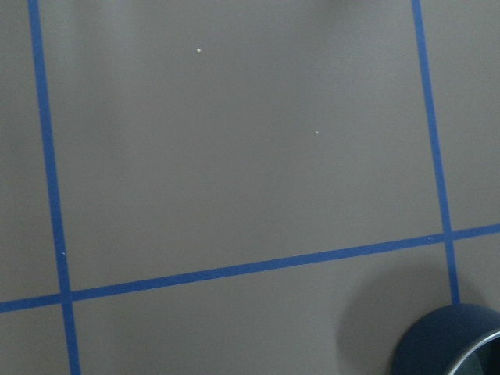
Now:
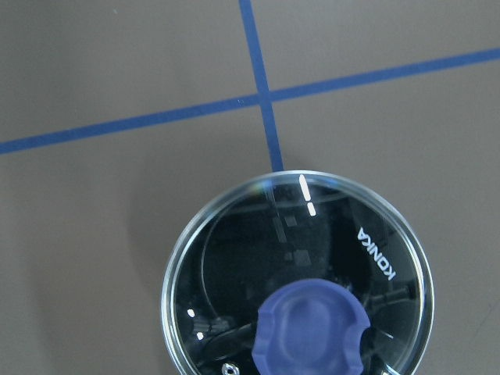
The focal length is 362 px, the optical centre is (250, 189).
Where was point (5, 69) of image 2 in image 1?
[245, 205]
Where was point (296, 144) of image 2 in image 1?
[469, 275]
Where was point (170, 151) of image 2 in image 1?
[374, 278]
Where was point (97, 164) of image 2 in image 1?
[315, 287]
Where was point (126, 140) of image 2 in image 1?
[340, 267]
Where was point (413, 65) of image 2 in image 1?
out of view
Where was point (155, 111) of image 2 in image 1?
[365, 245]
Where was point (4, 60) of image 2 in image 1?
[245, 197]
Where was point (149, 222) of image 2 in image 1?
[354, 336]
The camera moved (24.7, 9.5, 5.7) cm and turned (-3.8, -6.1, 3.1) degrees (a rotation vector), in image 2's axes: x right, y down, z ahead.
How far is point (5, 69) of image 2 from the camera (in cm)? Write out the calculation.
Match in image 1: (245, 205)
Lens distortion: small
Without the rotation = (245, 205) rotated by (3.8, 6.1, -3.1) degrees = (284, 180)
Parallax in x = 284 - 5 = 279 px
Pixels from centre = 284 - 250 = 34 px
Depth = (focal length × move right - pixels from centre × move ahead) / parallax = (362 × 24.7 - 34 × 5.7) / 279 = (8941.4 - 193.8) / 279 = 8747.6 / 279 = 31.4 cm
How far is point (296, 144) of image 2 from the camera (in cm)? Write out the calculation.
Match in image 1: (469, 275)
Lens distortion: small
Without the rotation = (469, 275) rotated by (3.8, 6.1, -3.1) degrees = (526, 242)
Parallax in x = 526 - 296 = 230 px
Pixels from centre = 526 - 250 = 276 px
Depth = (focal length × move right - pixels from centre × move ahead) / parallax = (362 × 24.7 - 276 × 5.7) / 230 = (8941.4 - 1573.2) / 230 = 7368.2 / 230 = 32.0 cm
